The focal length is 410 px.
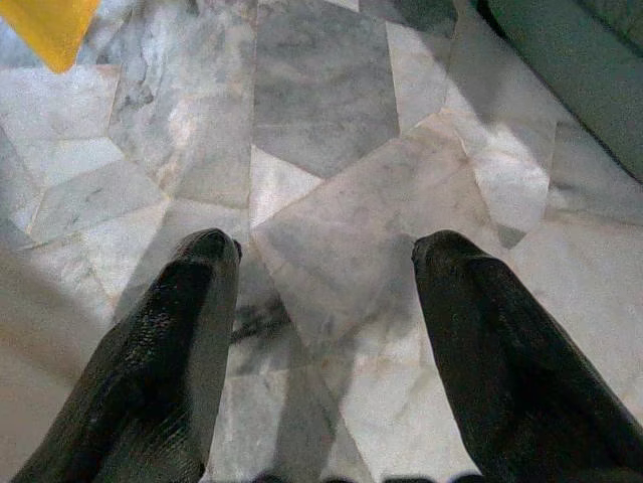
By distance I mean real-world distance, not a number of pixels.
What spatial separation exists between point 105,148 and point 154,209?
0.628 ft

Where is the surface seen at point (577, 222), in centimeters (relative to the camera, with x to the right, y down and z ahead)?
(50.3, -2.8, 79.6)

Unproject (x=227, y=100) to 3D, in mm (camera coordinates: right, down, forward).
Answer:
(-209, -300, 888)

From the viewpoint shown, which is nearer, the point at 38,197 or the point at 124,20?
the point at 38,197

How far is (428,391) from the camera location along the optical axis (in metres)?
0.663

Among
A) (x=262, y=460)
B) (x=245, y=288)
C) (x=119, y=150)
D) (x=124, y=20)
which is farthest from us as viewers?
(x=124, y=20)

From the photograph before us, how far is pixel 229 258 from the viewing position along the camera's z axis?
89 mm

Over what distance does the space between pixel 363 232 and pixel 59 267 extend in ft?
1.879

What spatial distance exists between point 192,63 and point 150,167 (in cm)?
27.9

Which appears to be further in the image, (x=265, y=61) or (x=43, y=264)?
(x=265, y=61)

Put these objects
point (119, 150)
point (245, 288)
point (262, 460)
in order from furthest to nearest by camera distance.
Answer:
point (119, 150), point (245, 288), point (262, 460)

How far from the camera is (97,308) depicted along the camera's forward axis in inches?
28.41

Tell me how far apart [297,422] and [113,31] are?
3.194ft

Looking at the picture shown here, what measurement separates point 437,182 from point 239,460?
0.611 m

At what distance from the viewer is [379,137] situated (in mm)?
850

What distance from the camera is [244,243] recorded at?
766 millimetres

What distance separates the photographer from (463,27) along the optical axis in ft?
3.163

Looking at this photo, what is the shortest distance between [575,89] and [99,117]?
3.271ft

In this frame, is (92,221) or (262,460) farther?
(92,221)

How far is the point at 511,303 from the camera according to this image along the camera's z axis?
6.6 cm

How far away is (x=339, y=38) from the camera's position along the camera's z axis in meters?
0.949

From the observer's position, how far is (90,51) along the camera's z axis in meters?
0.946

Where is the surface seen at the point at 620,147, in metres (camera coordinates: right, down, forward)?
(0.584, -0.176, 0.789)
